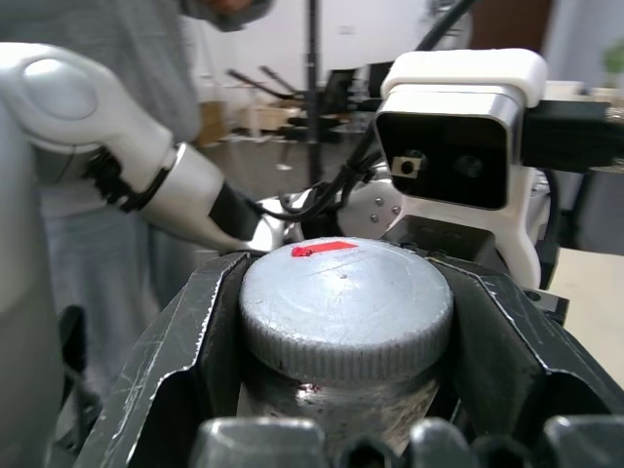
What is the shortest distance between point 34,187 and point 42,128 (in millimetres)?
35

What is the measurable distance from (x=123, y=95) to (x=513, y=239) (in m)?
0.242

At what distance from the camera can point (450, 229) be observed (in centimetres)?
14.6

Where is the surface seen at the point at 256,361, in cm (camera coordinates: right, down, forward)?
(-1.0, 2.5, 7.4)

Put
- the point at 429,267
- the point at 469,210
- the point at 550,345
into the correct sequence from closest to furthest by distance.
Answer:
the point at 550,345, the point at 429,267, the point at 469,210

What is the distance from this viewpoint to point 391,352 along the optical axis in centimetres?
6.9

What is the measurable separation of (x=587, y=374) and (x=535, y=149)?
0.074m

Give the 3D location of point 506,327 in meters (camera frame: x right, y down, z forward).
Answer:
(0.034, 0.016, 0.065)

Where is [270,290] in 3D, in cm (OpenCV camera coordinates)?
(-0.8, 1.2, 8.2)

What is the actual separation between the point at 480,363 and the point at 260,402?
1.72 inches

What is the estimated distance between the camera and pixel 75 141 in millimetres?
226

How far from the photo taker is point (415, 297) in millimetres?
80

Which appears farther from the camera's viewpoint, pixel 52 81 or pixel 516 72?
pixel 52 81

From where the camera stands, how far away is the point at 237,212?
30.8 cm

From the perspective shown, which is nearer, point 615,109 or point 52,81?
point 615,109

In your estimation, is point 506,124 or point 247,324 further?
point 506,124

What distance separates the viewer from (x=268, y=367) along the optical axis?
2.88 inches

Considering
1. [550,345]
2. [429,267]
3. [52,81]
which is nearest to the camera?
[550,345]

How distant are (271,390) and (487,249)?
9.7cm

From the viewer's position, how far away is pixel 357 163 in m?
0.223

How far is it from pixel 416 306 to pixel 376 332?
0.012 m

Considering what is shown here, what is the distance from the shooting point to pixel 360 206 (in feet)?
0.808

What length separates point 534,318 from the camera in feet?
0.217
